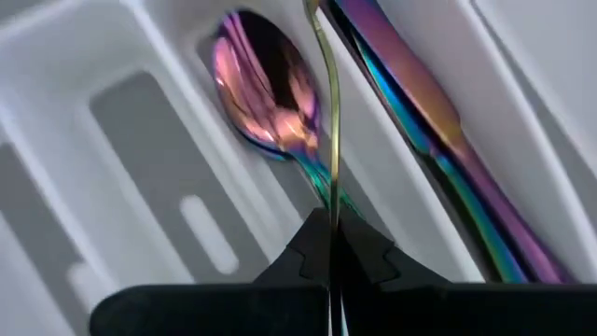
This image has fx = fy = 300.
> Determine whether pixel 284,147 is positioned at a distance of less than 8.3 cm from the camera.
No
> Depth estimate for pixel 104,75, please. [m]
About 0.145 m
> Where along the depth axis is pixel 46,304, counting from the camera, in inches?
About 5.4 in
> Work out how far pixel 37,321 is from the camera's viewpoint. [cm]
About 13.8 cm
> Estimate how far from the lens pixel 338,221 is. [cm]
About 9.3 cm
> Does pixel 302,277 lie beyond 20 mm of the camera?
Yes
